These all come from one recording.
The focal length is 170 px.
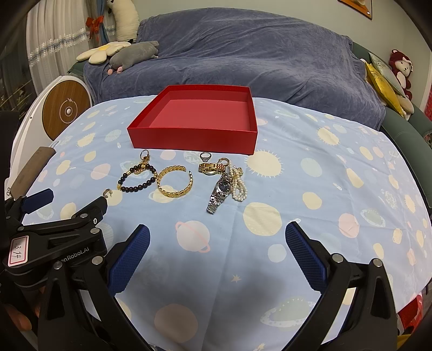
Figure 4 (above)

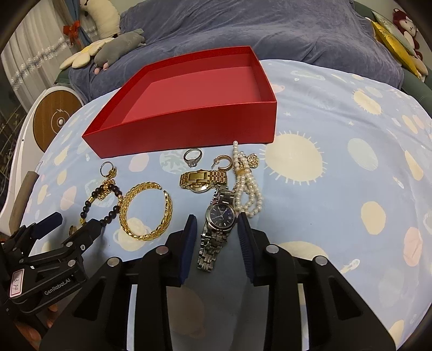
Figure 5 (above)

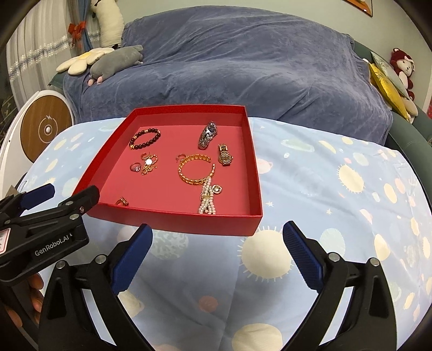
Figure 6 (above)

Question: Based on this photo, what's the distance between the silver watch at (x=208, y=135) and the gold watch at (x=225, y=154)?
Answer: 6.5 cm

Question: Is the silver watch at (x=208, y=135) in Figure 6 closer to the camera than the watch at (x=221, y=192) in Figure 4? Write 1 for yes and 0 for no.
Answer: 0

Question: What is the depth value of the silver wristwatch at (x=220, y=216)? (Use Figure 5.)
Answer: 12.4 cm

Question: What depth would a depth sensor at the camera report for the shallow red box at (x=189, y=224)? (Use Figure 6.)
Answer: 16.7 cm

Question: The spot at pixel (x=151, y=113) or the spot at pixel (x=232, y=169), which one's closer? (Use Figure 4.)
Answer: the spot at pixel (x=232, y=169)

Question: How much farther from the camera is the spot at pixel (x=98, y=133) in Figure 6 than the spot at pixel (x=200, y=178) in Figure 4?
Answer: 9.0 cm

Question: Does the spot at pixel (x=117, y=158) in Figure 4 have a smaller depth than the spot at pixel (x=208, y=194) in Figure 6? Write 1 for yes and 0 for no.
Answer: 0

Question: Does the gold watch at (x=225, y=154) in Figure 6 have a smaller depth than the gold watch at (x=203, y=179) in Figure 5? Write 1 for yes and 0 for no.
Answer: 0

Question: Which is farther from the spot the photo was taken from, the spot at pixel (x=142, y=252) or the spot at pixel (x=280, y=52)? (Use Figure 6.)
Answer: the spot at pixel (x=280, y=52)

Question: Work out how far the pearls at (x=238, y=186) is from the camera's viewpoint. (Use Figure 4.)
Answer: 24.6 cm

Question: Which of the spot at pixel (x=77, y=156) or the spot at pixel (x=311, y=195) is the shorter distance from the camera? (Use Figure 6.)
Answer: the spot at pixel (x=311, y=195)

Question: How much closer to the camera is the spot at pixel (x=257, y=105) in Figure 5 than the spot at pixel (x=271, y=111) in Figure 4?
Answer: 27.4 cm

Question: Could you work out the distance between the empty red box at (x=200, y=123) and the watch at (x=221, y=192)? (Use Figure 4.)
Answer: 19.9 cm

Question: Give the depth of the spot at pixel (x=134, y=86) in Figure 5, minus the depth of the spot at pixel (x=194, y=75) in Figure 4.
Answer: -54.0 cm

